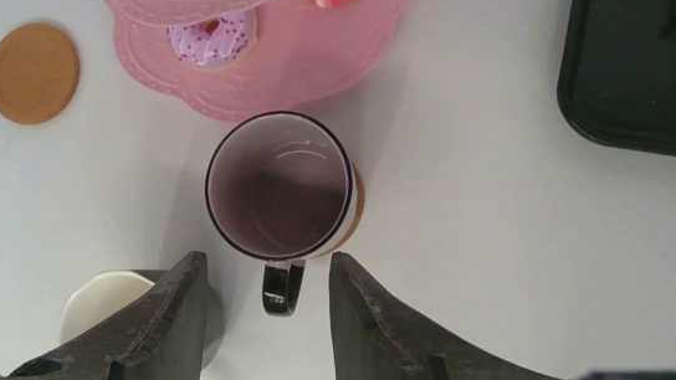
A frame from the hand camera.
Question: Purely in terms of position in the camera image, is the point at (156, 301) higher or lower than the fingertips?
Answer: lower

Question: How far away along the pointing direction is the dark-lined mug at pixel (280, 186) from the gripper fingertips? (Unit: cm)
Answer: 17.9 centimeters

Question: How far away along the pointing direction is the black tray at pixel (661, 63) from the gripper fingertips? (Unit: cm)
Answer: 21.4 centimeters

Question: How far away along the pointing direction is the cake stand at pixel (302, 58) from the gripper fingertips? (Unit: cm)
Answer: 26.1 centimeters

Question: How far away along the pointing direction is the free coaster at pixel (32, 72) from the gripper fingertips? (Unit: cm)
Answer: 29.8 centimeters

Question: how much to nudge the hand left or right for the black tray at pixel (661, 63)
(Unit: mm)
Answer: 263 millimeters to the right

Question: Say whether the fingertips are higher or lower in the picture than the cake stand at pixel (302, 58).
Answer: lower

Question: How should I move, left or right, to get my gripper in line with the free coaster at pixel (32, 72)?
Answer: left

